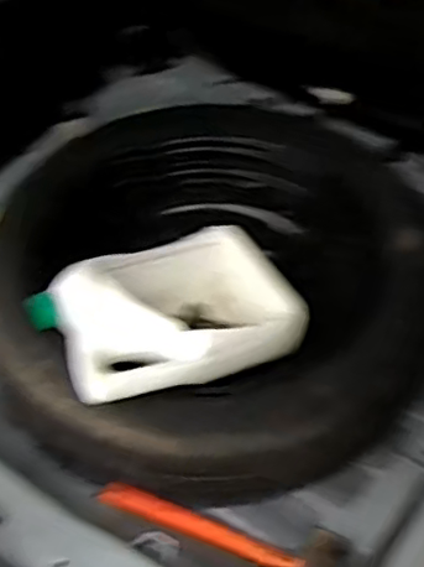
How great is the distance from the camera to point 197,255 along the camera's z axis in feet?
3.50

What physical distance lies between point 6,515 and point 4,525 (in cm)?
1.1

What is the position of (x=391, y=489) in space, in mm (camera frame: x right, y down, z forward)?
(241, 276, 995)

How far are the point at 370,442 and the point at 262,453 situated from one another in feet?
0.63

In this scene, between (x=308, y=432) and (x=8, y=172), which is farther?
(x=8, y=172)

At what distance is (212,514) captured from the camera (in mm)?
983

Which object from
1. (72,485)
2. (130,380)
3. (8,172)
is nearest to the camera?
(130,380)

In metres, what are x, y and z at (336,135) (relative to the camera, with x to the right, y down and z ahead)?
(0.214, -0.250, 1.351)

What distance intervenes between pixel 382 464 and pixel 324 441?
0.13 meters

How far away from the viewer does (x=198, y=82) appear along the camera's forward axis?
4.855ft

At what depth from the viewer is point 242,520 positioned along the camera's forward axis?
971 millimetres

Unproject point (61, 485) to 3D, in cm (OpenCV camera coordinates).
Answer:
(-20.8, 27.8, 101.0)

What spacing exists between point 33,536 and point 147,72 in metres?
0.97

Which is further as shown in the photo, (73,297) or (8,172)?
(8,172)

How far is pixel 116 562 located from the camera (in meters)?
0.81

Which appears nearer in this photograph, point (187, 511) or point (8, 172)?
point (187, 511)

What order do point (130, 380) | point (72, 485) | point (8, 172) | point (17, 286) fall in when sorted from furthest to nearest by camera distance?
point (8, 172)
point (17, 286)
point (72, 485)
point (130, 380)

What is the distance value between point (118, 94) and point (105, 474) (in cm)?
73.5

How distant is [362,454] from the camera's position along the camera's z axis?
40.11 inches

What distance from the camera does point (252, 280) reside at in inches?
43.17

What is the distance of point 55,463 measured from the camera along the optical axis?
3.314 ft

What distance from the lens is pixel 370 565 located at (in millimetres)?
938

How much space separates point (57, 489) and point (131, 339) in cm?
25.7
